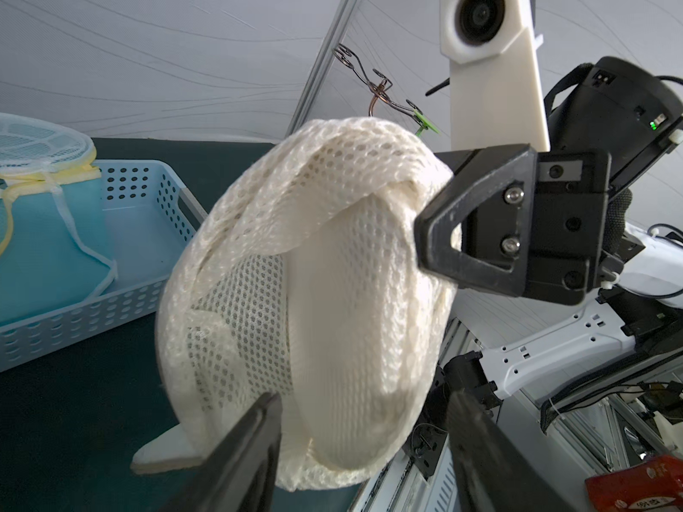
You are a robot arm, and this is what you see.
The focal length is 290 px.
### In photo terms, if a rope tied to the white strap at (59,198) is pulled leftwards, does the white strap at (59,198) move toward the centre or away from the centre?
away from the centre

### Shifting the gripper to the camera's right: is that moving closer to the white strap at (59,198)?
no

